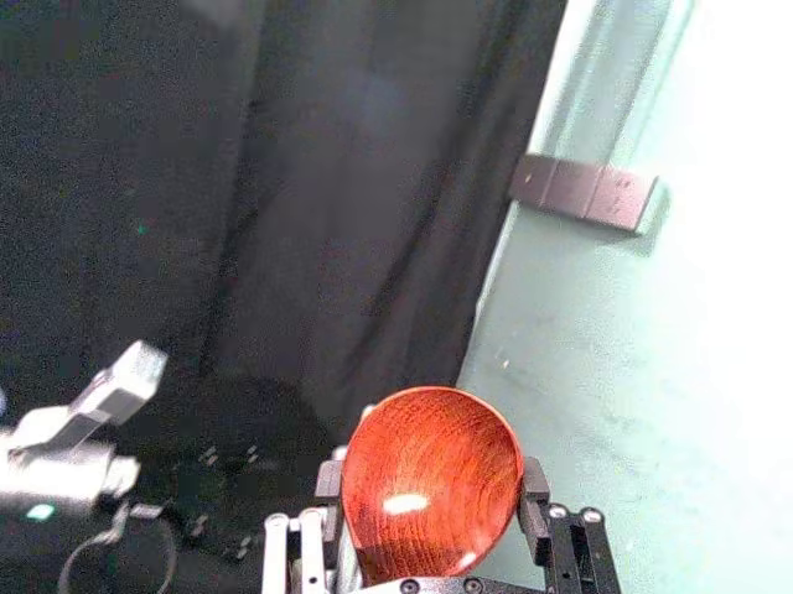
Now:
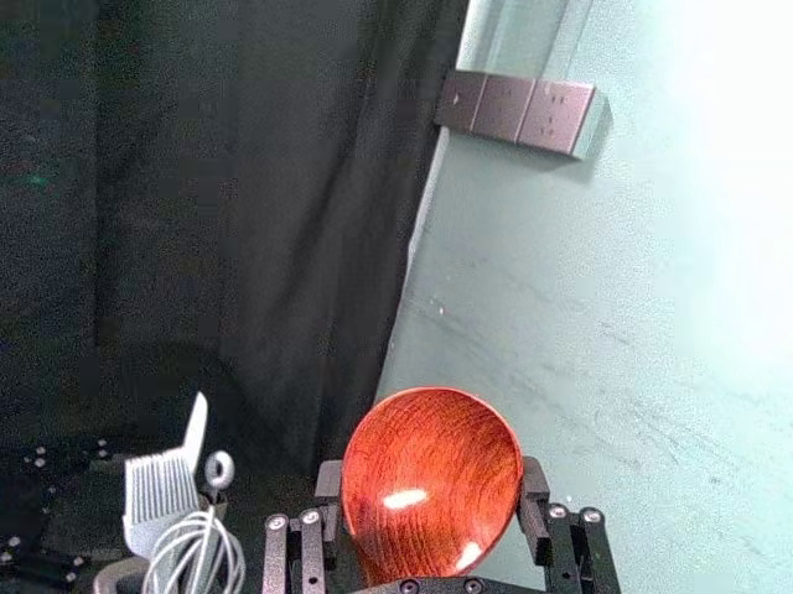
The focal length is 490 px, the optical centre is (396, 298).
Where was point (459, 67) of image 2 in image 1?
[530, 152]
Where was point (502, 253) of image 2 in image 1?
[566, 313]
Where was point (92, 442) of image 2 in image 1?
[240, 449]
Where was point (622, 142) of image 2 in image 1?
[680, 222]
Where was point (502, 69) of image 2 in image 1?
[570, 156]
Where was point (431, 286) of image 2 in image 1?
[496, 340]
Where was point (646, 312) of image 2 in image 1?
[704, 371]
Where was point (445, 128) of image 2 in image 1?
[516, 201]
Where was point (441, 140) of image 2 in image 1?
[511, 212]
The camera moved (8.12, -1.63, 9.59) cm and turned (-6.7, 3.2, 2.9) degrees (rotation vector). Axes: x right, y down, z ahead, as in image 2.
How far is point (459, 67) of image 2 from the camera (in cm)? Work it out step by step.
In image 1: (530, 152)
Lens distortion: small
Corrected for the turn = (530, 152) rotated by (6.7, -3.2, -2.9) degrees = (497, 83)
Parallax in x = 497 - 459 = 38 px
Pixels from centre = 497 - 396 = 101 px
Depth = (focal length × move right - pixels from centre × move ahead) / parallax = (490 × 8.12 - 101 × 9.59) / 38 = (3978.8 - 968.59) / 38 = 3010.21 / 38 = 79.2 cm
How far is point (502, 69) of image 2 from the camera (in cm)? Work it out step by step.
In image 1: (570, 156)
Lens distortion: small
Corrected for the turn = (570, 156) rotated by (6.7, -3.2, -2.9) degrees = (537, 86)
Parallax in x = 537 - 502 = 35 px
Pixels from centre = 537 - 396 = 141 px
Depth = (focal length × move right - pixels from centre × move ahead) / parallax = (490 × 8.12 - 141 × 9.59) / 35 = (3978.8 - 1352.19) / 35 = 2626.61 / 35 = 75.0 cm
